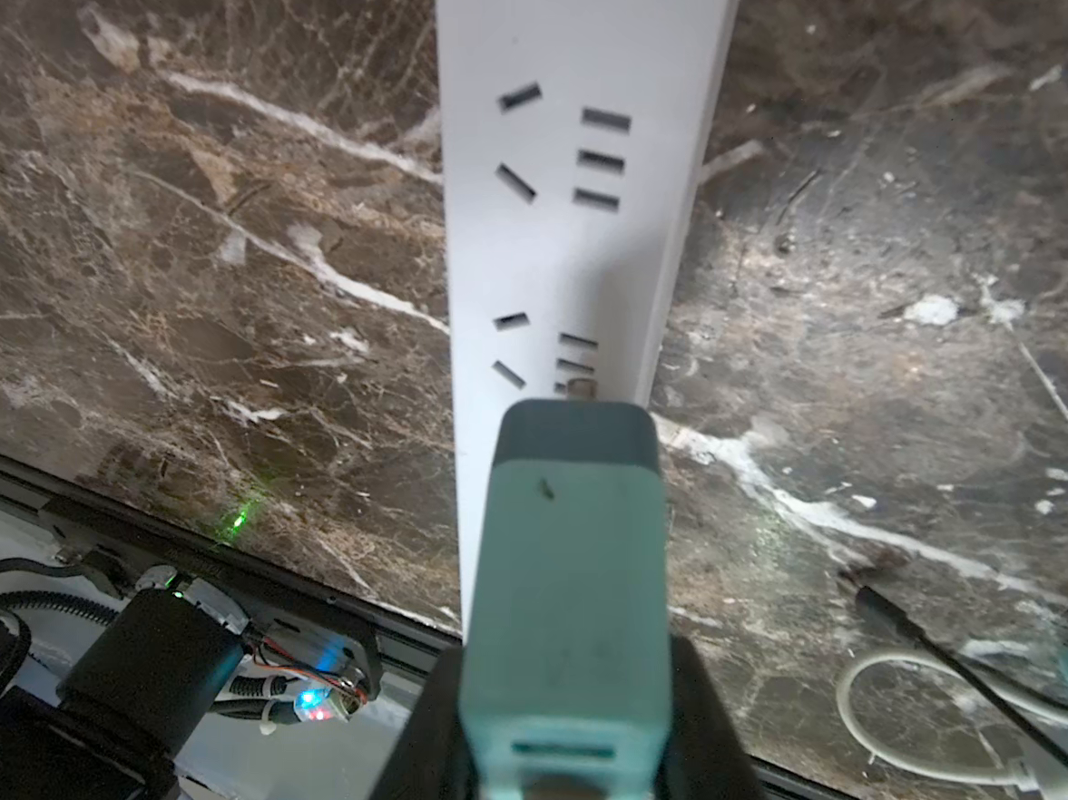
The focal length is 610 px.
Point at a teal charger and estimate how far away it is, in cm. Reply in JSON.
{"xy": [565, 679], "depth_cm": 7.1}
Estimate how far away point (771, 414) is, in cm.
15.5
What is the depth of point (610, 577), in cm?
7.9
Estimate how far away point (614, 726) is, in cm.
6.9
